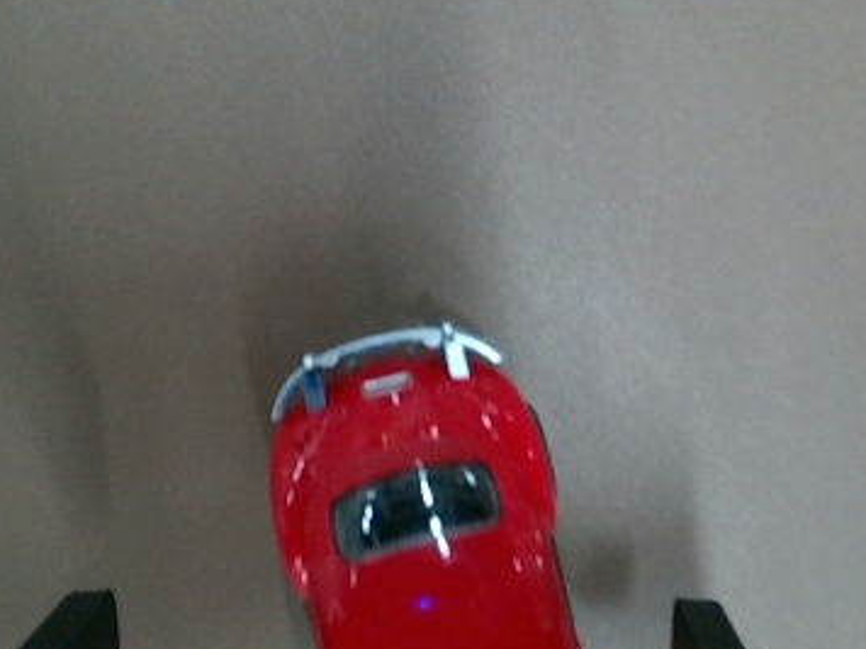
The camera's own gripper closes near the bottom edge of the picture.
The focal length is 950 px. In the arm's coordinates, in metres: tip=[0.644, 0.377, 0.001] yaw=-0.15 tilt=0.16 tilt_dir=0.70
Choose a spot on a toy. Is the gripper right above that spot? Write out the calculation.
Toy: pixel (414, 489)
Going straight down, the gripper lands at: (403, 623)
Error right in the image ≈ 0.001 m
Error up in the image ≈ 0.028 m
Image right, in the arm's axes = (cos(yaw), sin(yaw)) = (cos(-0.15), sin(-0.15)) = (0.989, -0.149)
Image up, in the arm's axes = (-sin(yaw), cos(yaw)) = (0.149, 0.989)
Move = error right * image right + error up * image up = 0.001 * (0.989, -0.149) + 0.028 * (0.149, 0.989) = (0.005, 0.028) m
Target = tip + move = (0.644, 0.377) + (0.005, 0.028) = (0.649, 0.405) m
Distance to move = sqrt(0.005^2 + 0.028^2) = 0.028 m
Lined up (within 0.02 m)? 0.028 >= 0.02, so no
